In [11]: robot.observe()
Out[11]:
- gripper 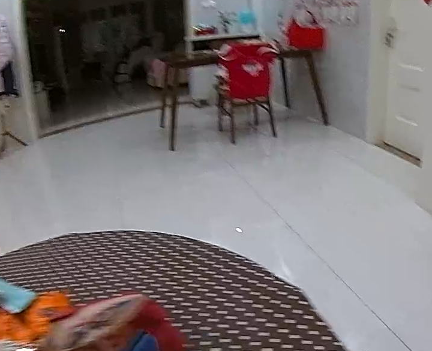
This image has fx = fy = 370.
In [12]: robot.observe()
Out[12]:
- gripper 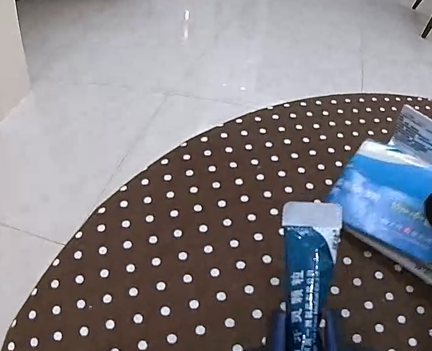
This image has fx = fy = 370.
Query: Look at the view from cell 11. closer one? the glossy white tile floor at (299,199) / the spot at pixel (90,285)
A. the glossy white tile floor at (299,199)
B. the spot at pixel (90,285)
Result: B
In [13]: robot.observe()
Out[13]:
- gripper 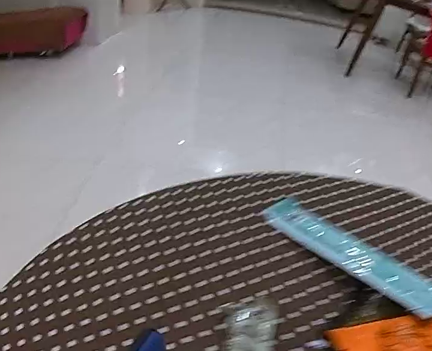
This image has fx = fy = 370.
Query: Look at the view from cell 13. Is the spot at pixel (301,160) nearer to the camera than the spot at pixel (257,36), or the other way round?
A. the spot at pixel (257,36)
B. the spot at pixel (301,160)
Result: B
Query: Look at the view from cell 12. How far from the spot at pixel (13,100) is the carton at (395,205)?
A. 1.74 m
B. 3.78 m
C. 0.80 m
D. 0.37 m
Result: A
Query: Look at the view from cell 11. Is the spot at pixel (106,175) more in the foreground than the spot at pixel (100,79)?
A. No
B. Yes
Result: B
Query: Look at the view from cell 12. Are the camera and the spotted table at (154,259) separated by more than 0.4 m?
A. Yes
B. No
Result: B
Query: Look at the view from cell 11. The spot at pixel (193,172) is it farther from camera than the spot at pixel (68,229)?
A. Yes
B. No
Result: A
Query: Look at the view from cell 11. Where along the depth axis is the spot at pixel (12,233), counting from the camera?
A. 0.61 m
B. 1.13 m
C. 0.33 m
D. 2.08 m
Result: D
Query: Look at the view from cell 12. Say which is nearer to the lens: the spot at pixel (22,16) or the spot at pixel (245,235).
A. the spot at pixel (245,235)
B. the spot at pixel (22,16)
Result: A
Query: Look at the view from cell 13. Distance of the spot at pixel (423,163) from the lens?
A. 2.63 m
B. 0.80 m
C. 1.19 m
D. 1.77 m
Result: D
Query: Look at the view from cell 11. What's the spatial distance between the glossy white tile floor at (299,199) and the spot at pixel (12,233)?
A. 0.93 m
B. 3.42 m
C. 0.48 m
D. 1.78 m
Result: D
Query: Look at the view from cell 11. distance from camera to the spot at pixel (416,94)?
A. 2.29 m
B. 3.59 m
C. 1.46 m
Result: A
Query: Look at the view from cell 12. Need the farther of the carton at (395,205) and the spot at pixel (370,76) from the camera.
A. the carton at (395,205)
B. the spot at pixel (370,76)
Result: B
